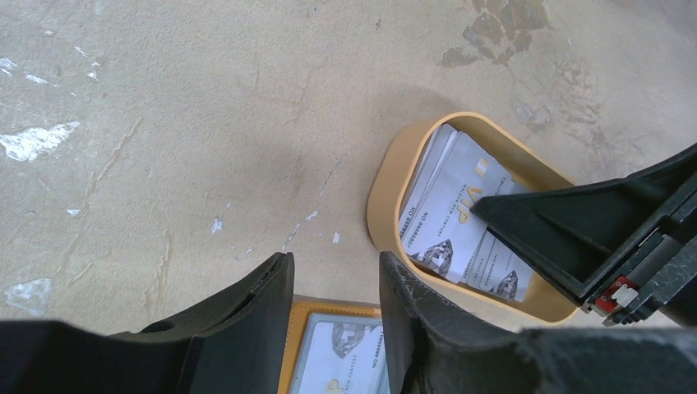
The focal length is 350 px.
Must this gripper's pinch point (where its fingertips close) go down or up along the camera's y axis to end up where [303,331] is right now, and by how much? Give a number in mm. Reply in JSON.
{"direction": "down", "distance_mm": 53}

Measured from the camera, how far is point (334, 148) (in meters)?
0.22

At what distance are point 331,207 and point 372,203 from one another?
2.5 cm

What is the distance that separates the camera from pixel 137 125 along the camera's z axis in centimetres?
17.1

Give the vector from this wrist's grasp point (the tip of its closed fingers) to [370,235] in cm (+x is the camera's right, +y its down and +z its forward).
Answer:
(1.9, -0.2, 8.3)

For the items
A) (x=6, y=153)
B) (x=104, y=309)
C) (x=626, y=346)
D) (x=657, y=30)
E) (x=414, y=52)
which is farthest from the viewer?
(x=657, y=30)

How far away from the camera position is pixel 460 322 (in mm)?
76

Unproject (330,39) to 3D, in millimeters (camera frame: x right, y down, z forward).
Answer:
(-14, -95, 209)

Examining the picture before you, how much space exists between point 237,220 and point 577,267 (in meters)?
0.19

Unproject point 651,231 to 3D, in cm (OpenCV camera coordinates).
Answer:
(14.4, 1.5, 16.9)

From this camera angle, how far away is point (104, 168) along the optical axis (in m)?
0.17

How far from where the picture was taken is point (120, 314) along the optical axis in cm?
17.5

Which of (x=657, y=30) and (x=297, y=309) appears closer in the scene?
(x=297, y=309)

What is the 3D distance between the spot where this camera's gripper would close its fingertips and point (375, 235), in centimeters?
7.0

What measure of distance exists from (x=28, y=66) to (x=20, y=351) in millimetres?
180

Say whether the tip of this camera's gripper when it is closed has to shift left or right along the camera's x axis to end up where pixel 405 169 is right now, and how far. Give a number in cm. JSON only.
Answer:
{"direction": "right", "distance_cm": 3.7}

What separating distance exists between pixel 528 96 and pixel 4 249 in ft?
1.11

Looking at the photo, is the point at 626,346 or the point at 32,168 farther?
the point at 32,168

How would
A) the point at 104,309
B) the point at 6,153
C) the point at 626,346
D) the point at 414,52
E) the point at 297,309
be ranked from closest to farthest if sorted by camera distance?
the point at 626,346
the point at 6,153
the point at 104,309
the point at 297,309
the point at 414,52

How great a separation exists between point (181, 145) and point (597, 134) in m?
0.35

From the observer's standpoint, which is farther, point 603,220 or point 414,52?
point 414,52

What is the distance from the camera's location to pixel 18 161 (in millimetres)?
154

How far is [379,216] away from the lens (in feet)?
0.68

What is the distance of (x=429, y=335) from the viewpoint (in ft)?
0.21

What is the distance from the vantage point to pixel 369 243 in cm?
23.2

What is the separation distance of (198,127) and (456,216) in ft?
0.53

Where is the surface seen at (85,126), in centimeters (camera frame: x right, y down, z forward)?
(-12.5, -3.4, 16.3)
